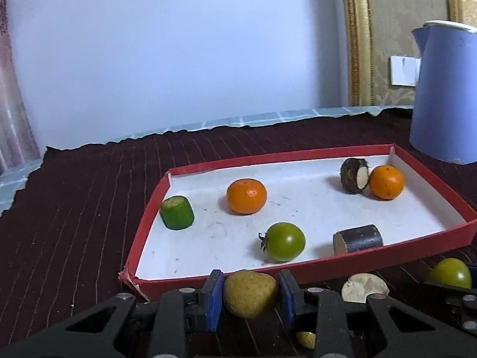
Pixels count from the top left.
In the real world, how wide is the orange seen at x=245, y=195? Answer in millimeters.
approx. 43 millimeters

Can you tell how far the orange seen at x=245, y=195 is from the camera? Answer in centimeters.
approx. 30.3 centimeters

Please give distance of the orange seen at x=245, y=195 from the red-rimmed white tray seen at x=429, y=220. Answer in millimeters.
approx. 206 millimeters

